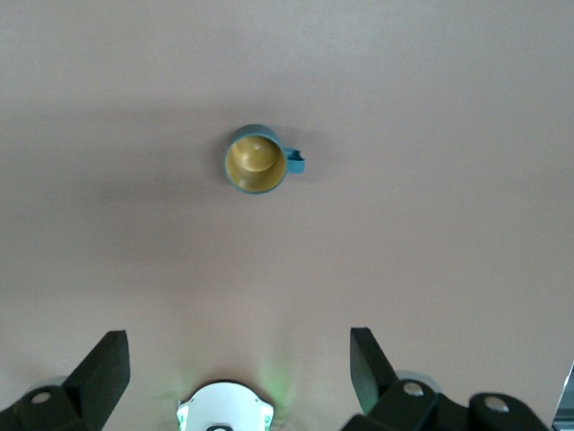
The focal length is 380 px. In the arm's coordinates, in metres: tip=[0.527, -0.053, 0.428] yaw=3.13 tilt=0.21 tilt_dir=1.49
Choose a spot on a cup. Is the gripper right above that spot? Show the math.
Cup: at (258, 162)
Spot straight below the gripper: (258, 148)
Error right in the image ≈ 0.000 m
Error up in the image ≈ -0.022 m
Image right, in the arm's axes = (cos(yaw), sin(yaw)) = (cos(3.13), sin(3.13)) = (-1.000, 0.012)
Image up, in the arm's axes = (-sin(yaw), cos(yaw)) = (-0.012, -1.000)
Move = error right · image right + error up · image up = 0.000 · (-1.000, 0.012) + (-0.022) · (-0.012, -1.000) = (0.000, 0.022) m
Target = tip + move = (0.527, -0.053) + (0.000, 0.022) = (0.527, -0.031) m
Length of the move = √(0.000² + 0.022²) = 0.022 m
Lined up (within 0.02 m)? 0.022 ≥ 0.02, so no
